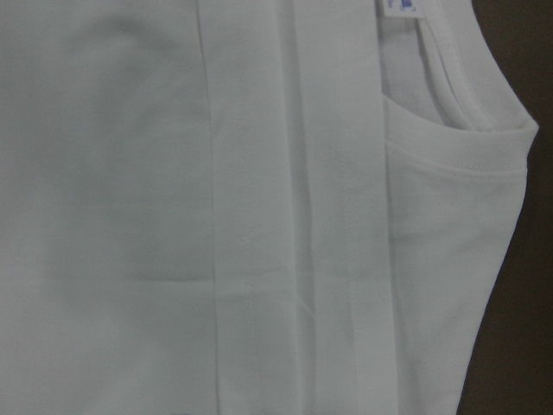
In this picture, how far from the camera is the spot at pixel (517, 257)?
0.210 m
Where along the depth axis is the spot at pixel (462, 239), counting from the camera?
0.212 m
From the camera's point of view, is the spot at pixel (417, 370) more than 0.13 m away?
Yes
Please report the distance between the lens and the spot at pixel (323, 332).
0.211 m
